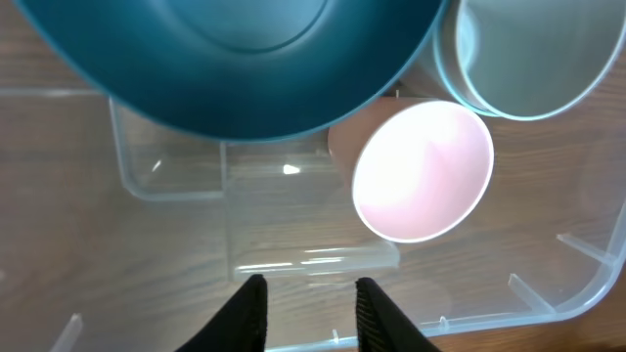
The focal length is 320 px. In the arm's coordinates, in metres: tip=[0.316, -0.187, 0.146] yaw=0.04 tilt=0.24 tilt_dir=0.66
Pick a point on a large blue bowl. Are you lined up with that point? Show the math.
Large blue bowl: pixel (240, 69)
Where the gripper would land: (273, 158)
Gap right in the picture: about -0.021 m
Gap up in the picture: about 0.063 m
Picture right, in the arm's axes = (cos(yaw), sin(yaw)) = (cos(0.04), sin(0.04)) = (0.999, 0.040)
Picture up, in the arm's axes = (-sin(yaw), cos(yaw)) = (-0.040, 0.999)
Move = gap right * picture right + gap up * picture up = -0.021 * (0.999, 0.040) + 0.063 * (-0.040, 0.999) = (-0.023, 0.062) m
New position = tip + move = (0.316, -0.187) + (-0.023, 0.062) = (0.293, -0.125) m
Length of the move = sqrt((-0.023)^2 + 0.062^2) = 0.066 m
Lined up (within 0.02 m)? 0.066 >= 0.02, so no
